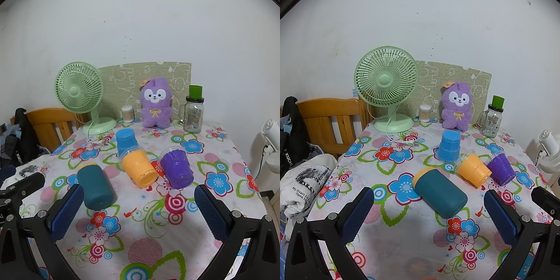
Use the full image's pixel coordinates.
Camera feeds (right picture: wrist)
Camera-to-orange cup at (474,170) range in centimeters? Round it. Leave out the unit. 29
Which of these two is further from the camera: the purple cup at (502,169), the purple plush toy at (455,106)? purple plush toy
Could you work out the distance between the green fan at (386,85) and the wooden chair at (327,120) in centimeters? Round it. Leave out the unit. 52
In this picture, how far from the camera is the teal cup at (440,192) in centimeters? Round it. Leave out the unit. 23
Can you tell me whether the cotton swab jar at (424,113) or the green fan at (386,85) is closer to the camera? green fan
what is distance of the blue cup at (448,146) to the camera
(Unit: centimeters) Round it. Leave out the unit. 35
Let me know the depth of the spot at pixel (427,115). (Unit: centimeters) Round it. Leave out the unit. 62
